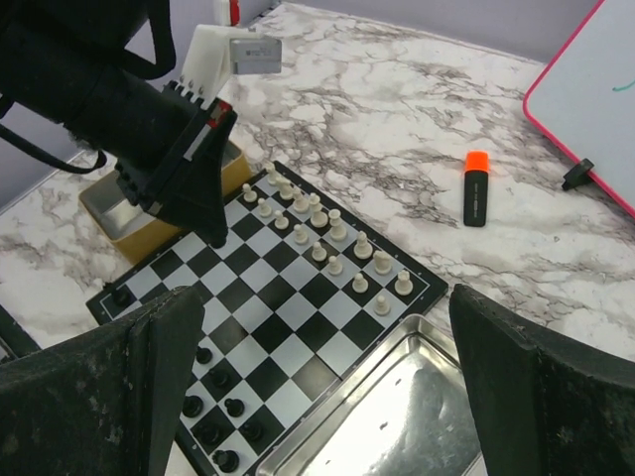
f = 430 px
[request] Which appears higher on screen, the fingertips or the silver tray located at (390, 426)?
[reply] The fingertips
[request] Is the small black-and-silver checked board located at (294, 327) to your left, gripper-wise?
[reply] Yes
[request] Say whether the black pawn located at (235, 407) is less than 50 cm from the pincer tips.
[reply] Yes
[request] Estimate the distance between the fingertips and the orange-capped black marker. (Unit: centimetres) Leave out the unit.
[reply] 42.7
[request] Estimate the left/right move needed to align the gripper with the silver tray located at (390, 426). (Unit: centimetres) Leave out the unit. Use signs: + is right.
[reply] 5.0
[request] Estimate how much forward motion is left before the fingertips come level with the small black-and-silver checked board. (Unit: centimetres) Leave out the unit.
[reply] 12.7
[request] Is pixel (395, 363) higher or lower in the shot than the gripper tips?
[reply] Lower
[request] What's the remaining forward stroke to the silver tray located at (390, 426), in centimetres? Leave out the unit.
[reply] 3.5
